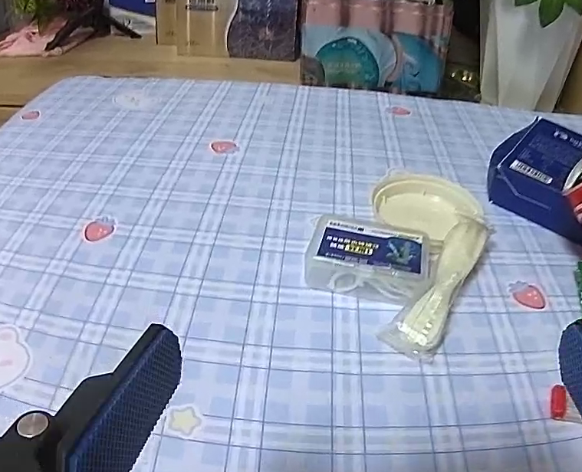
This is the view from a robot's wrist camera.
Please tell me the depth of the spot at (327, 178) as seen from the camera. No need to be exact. 42cm.
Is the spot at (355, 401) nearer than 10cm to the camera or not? No
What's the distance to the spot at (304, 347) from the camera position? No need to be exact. That's 27cm.
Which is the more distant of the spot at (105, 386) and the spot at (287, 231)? The spot at (287, 231) is further.
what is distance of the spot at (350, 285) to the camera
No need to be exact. Roughly 31cm.
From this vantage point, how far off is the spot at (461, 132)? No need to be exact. Somewhere near 51cm.
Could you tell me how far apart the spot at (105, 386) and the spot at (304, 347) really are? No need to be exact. About 19cm.
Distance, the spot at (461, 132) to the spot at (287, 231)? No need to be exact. Estimated: 28cm.
